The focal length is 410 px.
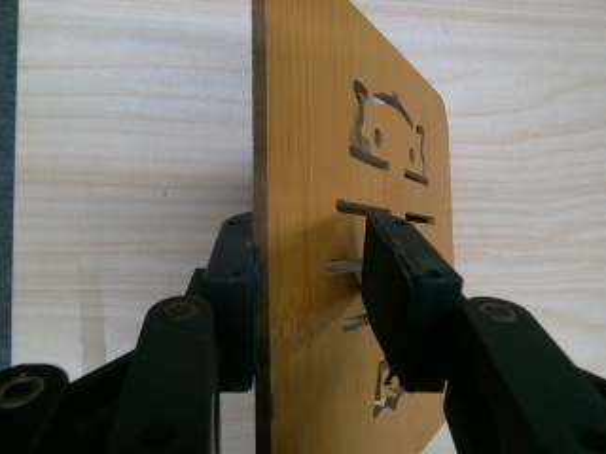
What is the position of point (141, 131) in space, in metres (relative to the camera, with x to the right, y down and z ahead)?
(-0.070, -0.041, 0.174)

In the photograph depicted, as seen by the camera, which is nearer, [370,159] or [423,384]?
[423,384]

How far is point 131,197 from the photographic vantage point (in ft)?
0.562

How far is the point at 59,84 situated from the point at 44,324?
0.333 ft

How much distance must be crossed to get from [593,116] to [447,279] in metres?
0.201

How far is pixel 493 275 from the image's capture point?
0.202 meters

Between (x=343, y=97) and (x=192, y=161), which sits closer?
(x=343, y=97)

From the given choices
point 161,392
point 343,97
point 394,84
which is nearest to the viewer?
point 161,392

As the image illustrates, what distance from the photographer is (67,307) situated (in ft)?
0.537

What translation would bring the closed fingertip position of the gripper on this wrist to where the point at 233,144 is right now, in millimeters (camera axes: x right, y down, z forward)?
(-34, -44, 68)

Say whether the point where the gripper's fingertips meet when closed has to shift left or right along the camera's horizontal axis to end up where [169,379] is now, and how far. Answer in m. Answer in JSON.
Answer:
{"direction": "left", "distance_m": 0.021}

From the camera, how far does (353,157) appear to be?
0.364ft

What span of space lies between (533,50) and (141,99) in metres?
0.195

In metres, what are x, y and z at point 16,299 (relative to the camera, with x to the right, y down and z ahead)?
(-0.117, 0.030, 0.160)

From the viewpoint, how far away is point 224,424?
0.174 meters

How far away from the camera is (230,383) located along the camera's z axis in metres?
0.076

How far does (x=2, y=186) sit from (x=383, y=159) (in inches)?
31.99

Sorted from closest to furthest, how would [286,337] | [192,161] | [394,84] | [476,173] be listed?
1. [286,337]
2. [394,84]
3. [192,161]
4. [476,173]

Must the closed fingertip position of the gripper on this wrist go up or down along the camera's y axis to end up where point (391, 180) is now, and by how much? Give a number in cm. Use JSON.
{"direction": "up", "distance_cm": 2.3}

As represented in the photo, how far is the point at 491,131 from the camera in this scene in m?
0.208

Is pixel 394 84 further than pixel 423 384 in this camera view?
Yes

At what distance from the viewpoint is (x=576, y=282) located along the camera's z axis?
8.32 inches

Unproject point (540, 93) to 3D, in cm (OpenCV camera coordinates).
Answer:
(12.0, -6.8, 21.5)

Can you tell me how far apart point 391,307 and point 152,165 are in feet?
0.423

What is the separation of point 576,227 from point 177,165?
0.647 feet

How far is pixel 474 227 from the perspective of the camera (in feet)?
0.663

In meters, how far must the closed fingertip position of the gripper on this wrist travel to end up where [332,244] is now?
0.018
